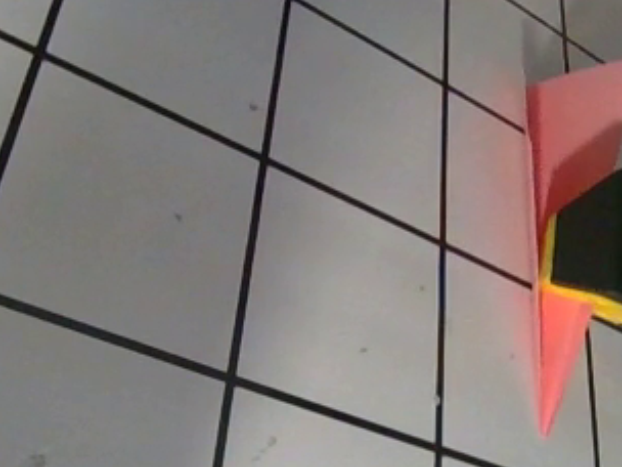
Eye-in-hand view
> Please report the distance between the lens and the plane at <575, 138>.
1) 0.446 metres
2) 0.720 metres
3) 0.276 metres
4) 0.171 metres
1
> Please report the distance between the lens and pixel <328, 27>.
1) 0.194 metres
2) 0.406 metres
2
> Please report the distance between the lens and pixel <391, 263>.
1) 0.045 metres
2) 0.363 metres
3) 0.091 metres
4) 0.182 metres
2
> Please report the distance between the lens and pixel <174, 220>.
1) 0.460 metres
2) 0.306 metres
2
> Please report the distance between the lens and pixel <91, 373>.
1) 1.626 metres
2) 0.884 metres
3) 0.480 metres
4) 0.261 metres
4
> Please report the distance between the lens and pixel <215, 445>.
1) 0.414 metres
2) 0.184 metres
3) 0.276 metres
3
